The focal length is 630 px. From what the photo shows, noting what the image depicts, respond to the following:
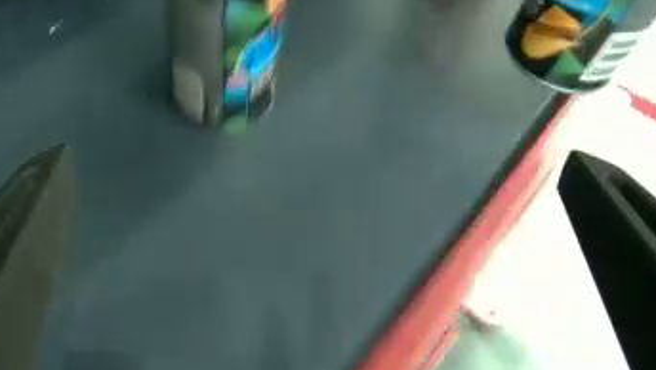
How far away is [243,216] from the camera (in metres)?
0.35

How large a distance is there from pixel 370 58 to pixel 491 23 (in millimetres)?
105

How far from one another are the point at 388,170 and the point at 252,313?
12.4cm

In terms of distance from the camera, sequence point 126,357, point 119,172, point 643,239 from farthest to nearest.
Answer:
point 119,172, point 126,357, point 643,239

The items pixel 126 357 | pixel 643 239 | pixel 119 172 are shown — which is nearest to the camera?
pixel 643 239

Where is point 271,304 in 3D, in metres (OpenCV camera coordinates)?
(-0.030, 0.062, 0.321)

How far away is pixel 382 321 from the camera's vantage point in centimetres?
32.5

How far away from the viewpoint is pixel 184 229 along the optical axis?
0.34 metres

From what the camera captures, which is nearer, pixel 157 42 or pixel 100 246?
pixel 100 246

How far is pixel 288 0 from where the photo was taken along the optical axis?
0.47 m

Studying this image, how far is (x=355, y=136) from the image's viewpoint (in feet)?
1.30

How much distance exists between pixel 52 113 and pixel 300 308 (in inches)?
7.70

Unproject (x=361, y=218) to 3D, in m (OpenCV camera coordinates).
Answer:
(0.018, 0.019, 0.360)

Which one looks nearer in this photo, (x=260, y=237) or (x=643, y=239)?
(x=643, y=239)

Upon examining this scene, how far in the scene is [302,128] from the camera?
0.40 meters

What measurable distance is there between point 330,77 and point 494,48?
0.13 metres

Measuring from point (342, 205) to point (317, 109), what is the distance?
0.246 feet

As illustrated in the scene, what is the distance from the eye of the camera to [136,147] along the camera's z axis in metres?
0.37

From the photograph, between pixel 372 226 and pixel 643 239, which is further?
pixel 372 226

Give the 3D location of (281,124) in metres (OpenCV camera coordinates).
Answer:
(-0.030, -0.038, 0.395)

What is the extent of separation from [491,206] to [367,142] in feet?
0.28

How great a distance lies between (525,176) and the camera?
0.42 metres

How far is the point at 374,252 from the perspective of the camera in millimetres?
347
